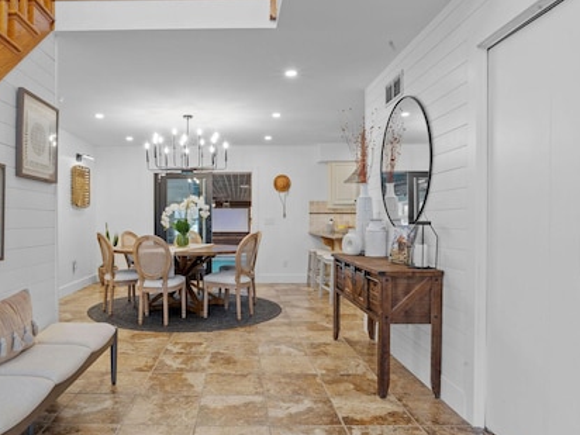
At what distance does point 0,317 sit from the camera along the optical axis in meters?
1.94

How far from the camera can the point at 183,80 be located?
4024mm

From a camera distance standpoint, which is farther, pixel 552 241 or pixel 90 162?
pixel 90 162

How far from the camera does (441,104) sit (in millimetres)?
2909

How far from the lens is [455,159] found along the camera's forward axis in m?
2.72

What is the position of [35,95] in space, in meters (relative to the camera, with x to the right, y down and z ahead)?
(-1.66, -0.80, 2.66)

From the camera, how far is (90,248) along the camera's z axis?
273 inches

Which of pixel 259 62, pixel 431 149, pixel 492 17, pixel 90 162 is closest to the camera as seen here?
pixel 492 17

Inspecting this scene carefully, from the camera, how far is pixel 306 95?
462 cm

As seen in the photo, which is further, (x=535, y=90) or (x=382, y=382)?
(x=382, y=382)

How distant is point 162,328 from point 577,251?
3539 millimetres

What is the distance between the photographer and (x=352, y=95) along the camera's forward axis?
15.4ft

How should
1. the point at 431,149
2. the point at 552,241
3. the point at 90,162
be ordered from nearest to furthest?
the point at 552,241
the point at 431,149
the point at 90,162

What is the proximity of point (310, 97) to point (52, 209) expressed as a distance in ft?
9.48

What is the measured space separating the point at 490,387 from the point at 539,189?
1083 mm

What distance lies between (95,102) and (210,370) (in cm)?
322

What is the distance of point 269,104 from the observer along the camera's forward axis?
4.97 metres

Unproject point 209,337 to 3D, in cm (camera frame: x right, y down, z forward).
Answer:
(-78, 114, 404)

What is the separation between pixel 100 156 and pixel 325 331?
17.2 feet

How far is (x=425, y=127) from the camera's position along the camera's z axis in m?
3.09

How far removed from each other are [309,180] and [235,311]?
3.30 metres

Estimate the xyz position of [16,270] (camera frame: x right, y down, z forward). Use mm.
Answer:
(-1638, 319, 2392)

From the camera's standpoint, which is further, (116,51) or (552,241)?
(116,51)
